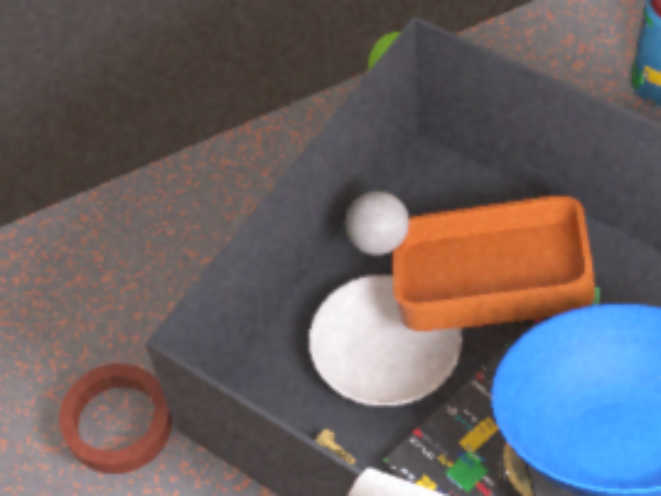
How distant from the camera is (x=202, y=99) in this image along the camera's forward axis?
1.726 metres

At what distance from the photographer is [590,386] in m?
1.114

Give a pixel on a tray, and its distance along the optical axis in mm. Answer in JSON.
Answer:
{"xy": [492, 263], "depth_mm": 1257}

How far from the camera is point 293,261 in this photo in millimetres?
1273

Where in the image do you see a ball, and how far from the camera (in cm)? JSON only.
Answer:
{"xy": [377, 222], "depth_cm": 122.2}

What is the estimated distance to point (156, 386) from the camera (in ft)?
4.044

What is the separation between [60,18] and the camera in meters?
1.506

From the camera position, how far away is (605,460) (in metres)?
1.065

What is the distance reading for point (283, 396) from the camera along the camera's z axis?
4.082 ft

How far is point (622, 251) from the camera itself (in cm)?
130.7
